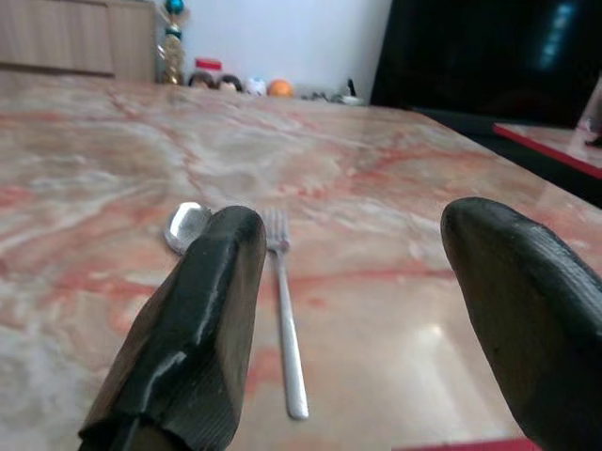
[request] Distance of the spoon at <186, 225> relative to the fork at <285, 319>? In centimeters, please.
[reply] 11.5 cm
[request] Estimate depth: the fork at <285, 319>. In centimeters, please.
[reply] 24.1 cm
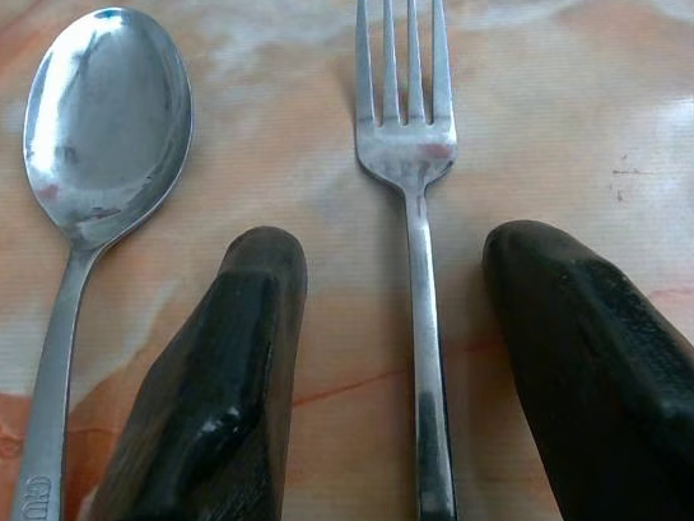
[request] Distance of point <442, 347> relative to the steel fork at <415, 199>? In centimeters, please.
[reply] 3.2 cm
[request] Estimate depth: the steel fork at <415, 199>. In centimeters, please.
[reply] 11.1 cm
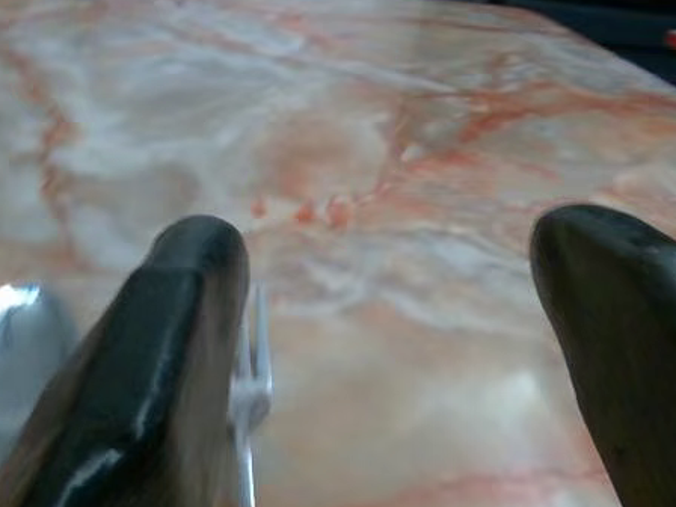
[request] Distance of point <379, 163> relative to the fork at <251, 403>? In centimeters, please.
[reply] 20.1 cm
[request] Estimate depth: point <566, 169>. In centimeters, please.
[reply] 39.9 cm
